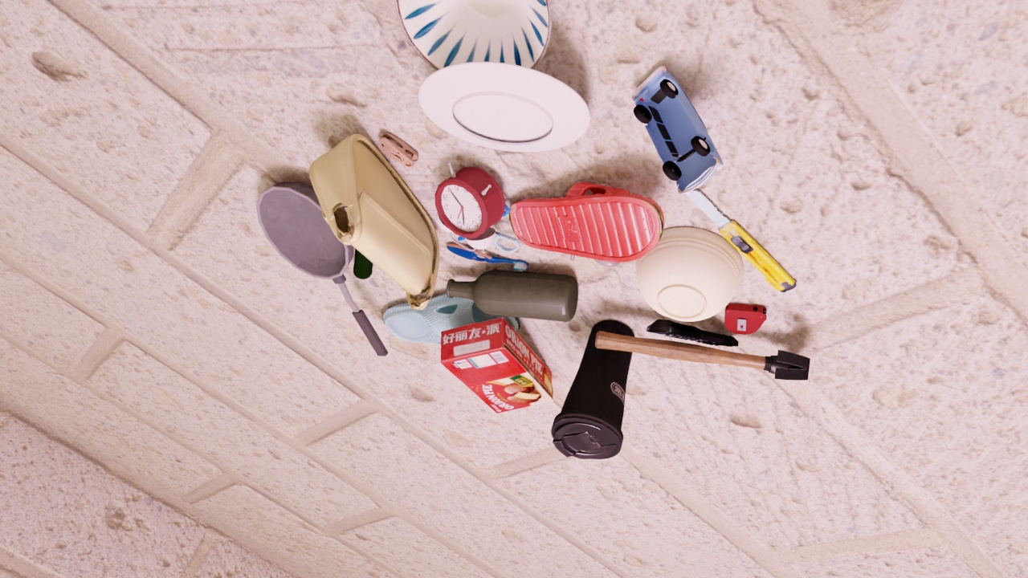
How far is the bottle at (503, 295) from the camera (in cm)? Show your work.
Edges: (446, 288), (578, 298)
Physical size across the line of sight ~ 20.7 cm
Size in pixels = sqrt((578 - 446)**2 + (298 - 288)**2) = 132 px
Focal length ~ 740 px
Depth = focal length * physical size / size in pixels = 740 * 20.7 / 132 = 116.0 cm
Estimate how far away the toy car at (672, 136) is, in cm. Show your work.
Edges: (648, 76), (703, 185)
Physical size across the line of sight ~ 13.6 cm
Size in pixels = sqrt((703 - 648)**2 + (185 - 76)**2) = 122 px
Depth = focal length * physical size / size in pixels = 740 * 13.6 / 122 = 82.5 cm
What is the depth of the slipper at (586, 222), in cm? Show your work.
Edges: (510, 206), (661, 236)
Physical size across the line of sight ~ 20.9 cm
Size in pixels = sqrt((661 - 510)**2 + (236 - 206)**2) = 154 px
Depth = focal length * physical size / size in pixels = 740 * 20.9 / 154 = 100.4 cm
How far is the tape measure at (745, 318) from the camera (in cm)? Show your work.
Edges: (724, 318), (766, 317)
Physical size across the line of sight ~ 6.2 cm
Size in pixels = sqrt((766 - 724)**2 + (318 - 317)**2) = 42 px
Depth = focal length * physical size / size in pixels = 740 * 6.2 / 42 = 109.2 cm
